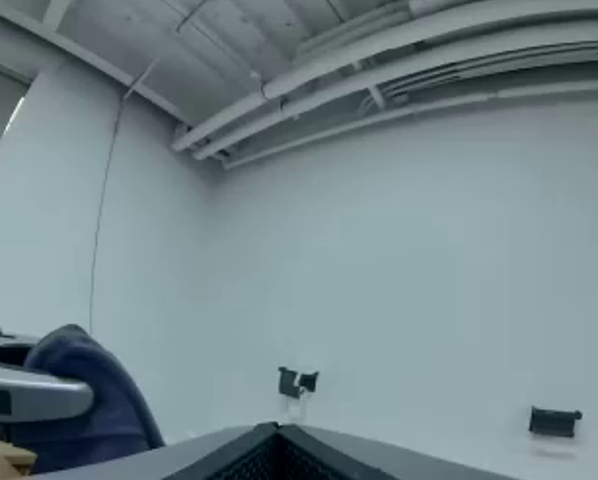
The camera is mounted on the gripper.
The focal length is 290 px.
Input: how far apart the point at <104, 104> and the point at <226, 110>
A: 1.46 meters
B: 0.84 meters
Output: B
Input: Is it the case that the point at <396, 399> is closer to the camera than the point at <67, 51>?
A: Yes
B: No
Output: A
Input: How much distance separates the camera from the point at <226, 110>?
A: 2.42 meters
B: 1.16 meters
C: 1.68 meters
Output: C
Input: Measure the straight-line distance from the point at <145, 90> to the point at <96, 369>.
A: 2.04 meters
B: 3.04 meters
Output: A
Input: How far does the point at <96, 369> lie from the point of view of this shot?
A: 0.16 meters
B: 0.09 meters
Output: A
